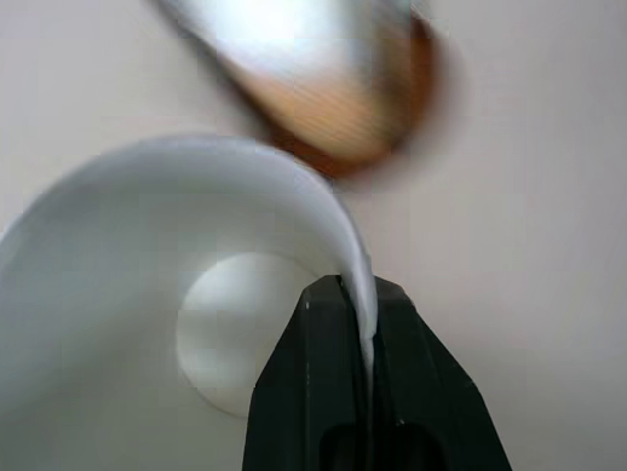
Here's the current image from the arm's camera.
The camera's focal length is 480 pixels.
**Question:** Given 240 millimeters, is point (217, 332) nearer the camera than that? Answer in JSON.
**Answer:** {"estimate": true}

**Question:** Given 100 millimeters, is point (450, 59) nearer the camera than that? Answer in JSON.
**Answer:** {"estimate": false}

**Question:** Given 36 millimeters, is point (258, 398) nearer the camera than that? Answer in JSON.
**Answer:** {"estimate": false}

